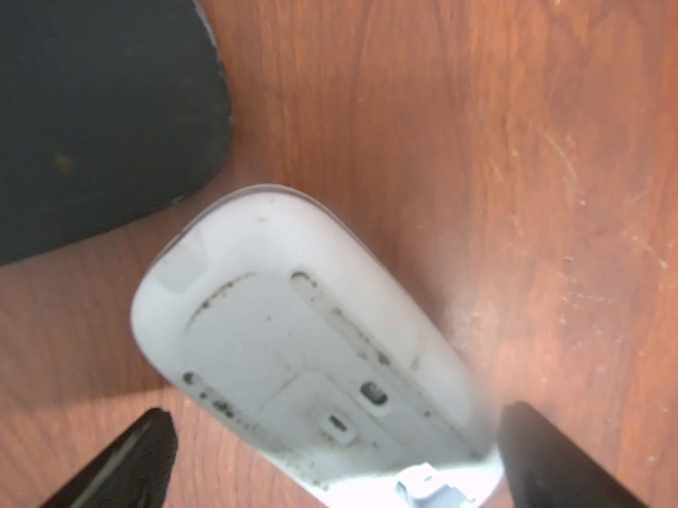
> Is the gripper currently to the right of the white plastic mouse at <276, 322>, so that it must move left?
Yes.
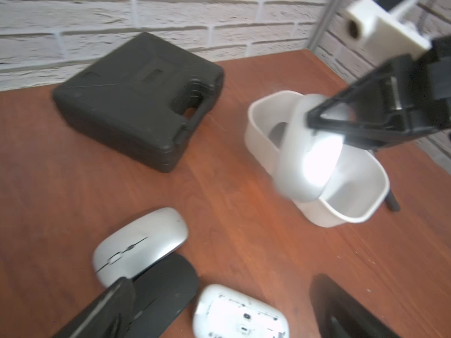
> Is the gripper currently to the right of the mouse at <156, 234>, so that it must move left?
Yes.
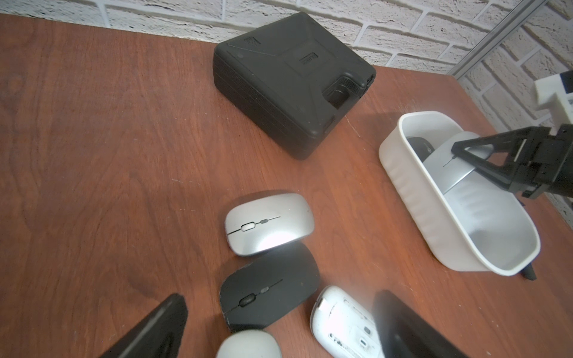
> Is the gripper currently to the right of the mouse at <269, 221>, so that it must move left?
Yes.
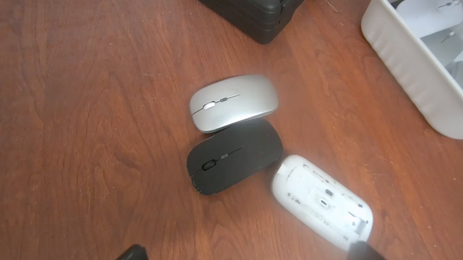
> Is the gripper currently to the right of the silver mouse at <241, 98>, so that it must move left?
Yes.
